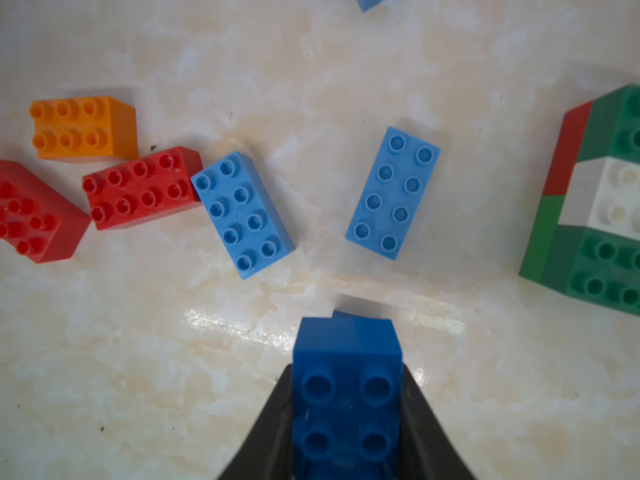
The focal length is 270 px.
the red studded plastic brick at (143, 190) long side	6.8 centimetres
